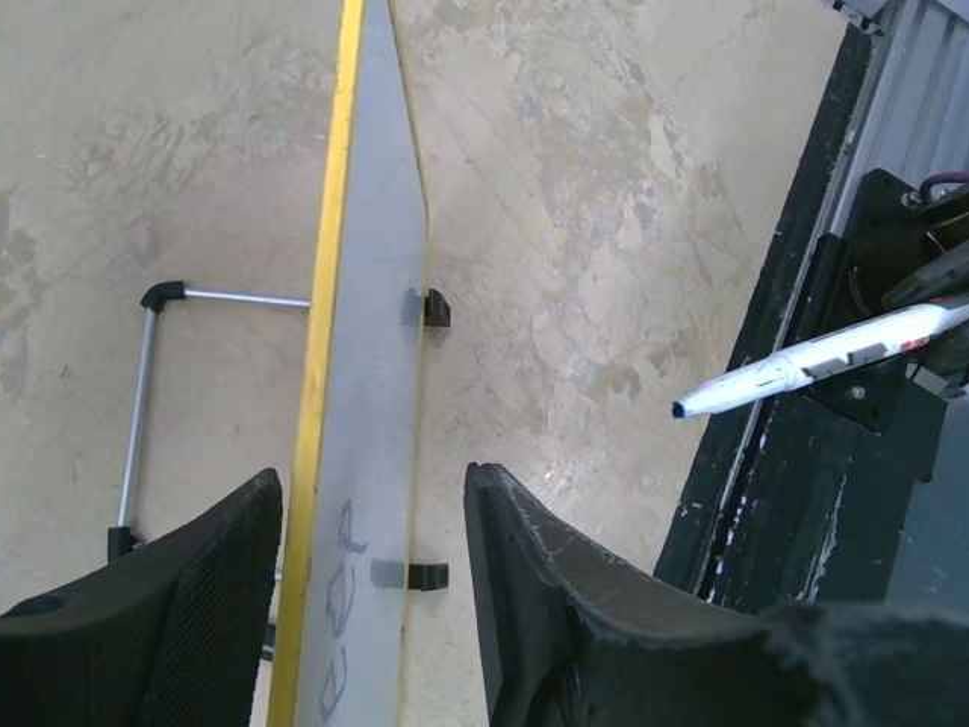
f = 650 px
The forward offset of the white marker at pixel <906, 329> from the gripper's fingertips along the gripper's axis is 1.3 inches.
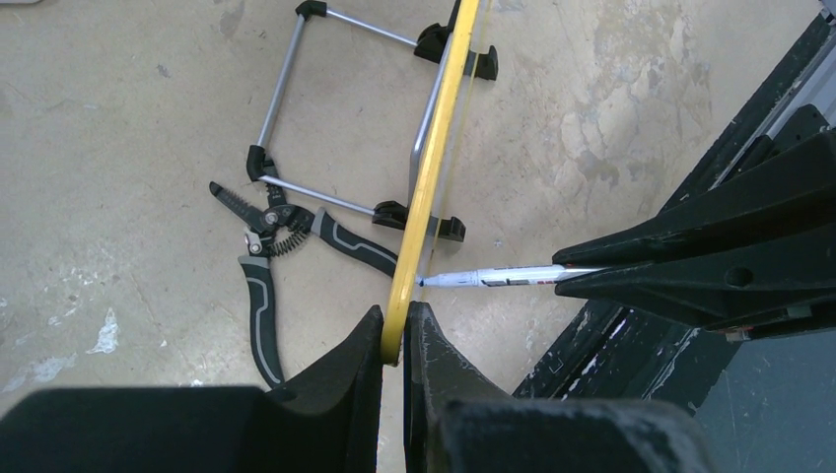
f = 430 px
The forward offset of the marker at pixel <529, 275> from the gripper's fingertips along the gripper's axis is 2.1 inches.
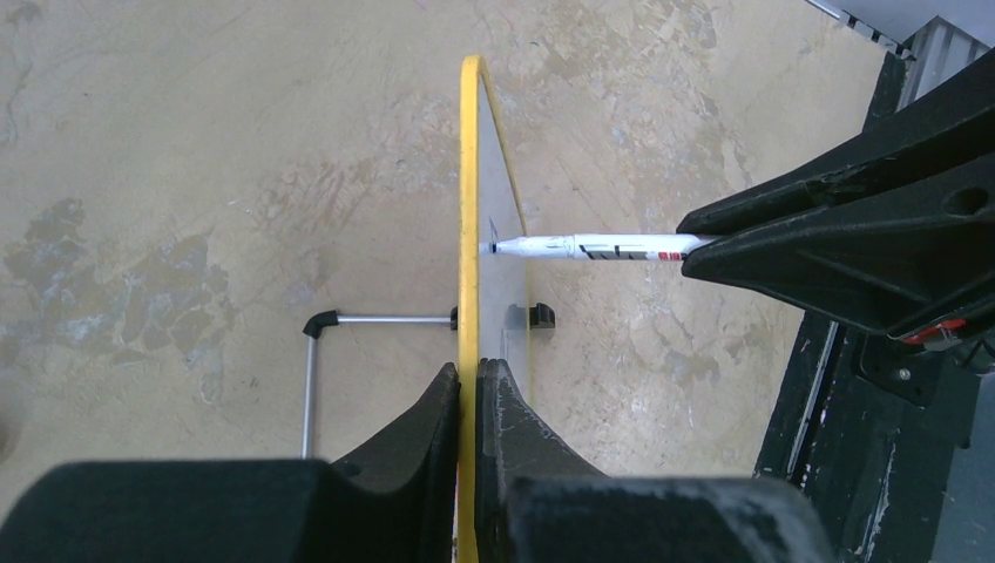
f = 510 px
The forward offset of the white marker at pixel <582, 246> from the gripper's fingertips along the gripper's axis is 2.1 inches.
